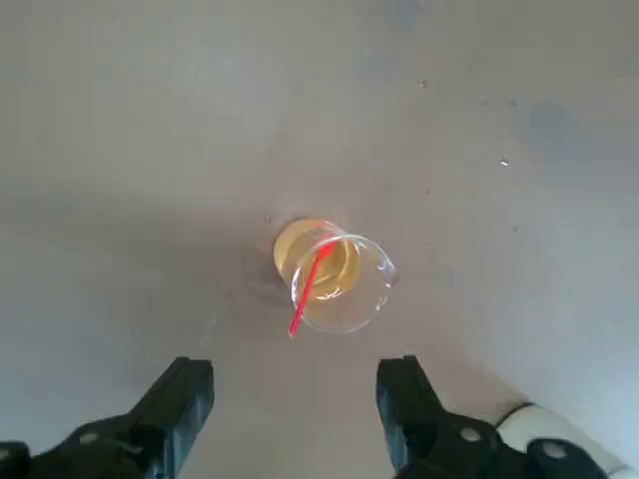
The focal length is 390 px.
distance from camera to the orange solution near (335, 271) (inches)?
14.4
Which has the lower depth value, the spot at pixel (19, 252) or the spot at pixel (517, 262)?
spot at pixel (19, 252)
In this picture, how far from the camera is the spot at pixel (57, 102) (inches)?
11.4
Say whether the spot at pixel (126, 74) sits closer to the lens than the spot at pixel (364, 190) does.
Yes.
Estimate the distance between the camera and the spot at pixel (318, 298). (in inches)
13.6
